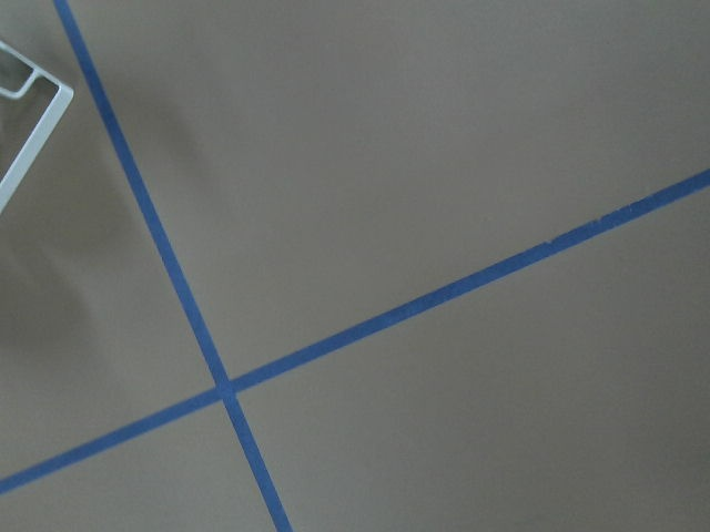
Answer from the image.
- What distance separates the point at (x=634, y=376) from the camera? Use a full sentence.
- The camera depth at the point at (x=634, y=376) is 31.7 cm.
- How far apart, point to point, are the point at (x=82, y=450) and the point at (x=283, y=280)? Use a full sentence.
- The vector from the point at (x=82, y=450) to the point at (x=283, y=280) has a length of 18.3 cm.
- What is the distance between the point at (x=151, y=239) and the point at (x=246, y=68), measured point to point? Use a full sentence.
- The point at (x=151, y=239) and the point at (x=246, y=68) sit about 13.2 cm from each other.
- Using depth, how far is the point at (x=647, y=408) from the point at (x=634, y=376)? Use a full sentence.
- distance from the point at (x=647, y=408) to the point at (x=634, y=376) is roughly 2.1 cm
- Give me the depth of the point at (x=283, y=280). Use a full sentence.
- The point at (x=283, y=280) sits 34.0 cm from the camera.
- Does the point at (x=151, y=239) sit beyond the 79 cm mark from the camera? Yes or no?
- no
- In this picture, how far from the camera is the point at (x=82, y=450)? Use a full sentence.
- Looking through the camera, the point at (x=82, y=450) is about 35.4 cm away.
